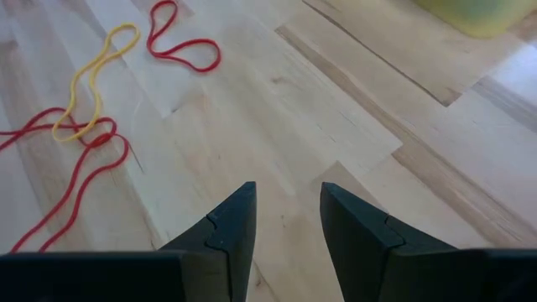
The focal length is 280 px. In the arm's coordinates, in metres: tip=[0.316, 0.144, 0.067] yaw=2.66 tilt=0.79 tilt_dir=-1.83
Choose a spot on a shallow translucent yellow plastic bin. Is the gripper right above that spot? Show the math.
Shallow translucent yellow plastic bin: at (482, 18)
Spot straight below the gripper: (310, 225)
Gap right in the picture ~ 0.152 m
Gap up in the picture ~ 0.164 m
Picture right, in the arm's axes = (cos(yaw), sin(yaw)) = (cos(2.66), sin(2.66)) = (-0.886, 0.463)
Picture up, in the arm's axes = (-sin(yaw), cos(yaw)) = (-0.463, -0.886)
Move = gap right * picture right + gap up * picture up = 0.152 * (-0.886, 0.463) + 0.164 * (-0.463, -0.886) = (-0.211, -0.075) m
Target = tip + move = (0.316, 0.144) + (-0.211, -0.075) = (0.105, 0.069) m
Distance to move = sqrt((-0.211)**2 + (-0.075)**2) = 0.224 m
Lined up (within 0.02 m)? 0.224 >= 0.02, so no
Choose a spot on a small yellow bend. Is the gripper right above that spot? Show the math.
Small yellow bend: at (101, 59)
Spot straight below the gripper: (310, 225)
Gap right in the picture ~ -0.201 m
Gap up in the picture ~ 0.171 m
Picture right, in the arm's axes = (cos(yaw), sin(yaw)) = (cos(2.66), sin(2.66)) = (-0.886, 0.463)
Picture up, in the arm's axes = (-sin(yaw), cos(yaw)) = (-0.463, -0.886)
Move = gap right * picture right + gap up * picture up = -0.201 * (-0.886, 0.463) + 0.171 * (-0.463, -0.886) = (0.099, -0.245) m
Target = tip + move = (0.316, 0.144) + (0.099, -0.245) = (0.415, -0.101) m
Distance to move = sqrt(0.099**2 + (-0.245)**2) = 0.264 m
Lined up (within 0.02 m)? 0.264 >= 0.02, so no
